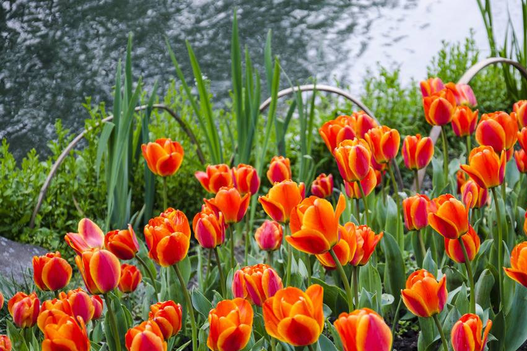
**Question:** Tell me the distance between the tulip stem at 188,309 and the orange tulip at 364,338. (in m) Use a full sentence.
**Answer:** The tulip stem at 188,309 and the orange tulip at 364,338 sit about 0.421 meters from each other.

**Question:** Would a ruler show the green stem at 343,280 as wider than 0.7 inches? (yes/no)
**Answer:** No

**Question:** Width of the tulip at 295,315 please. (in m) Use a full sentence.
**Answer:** The span of the tulip at 295,315 from edge to edge is 0.063 meters.

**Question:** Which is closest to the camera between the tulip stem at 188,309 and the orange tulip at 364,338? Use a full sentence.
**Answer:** Between the tulip stem at 188,309 and the orange tulip at 364,338, the one closer to the camera is the orange tulip.

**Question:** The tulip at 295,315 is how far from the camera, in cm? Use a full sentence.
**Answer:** From the lens, the tulip at 295,315 is about 101.7 centimeters away.

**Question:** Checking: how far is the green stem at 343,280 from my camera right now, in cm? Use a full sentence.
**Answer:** The range from the camera to the green stem at 343,280 is 117.8 centimeters.

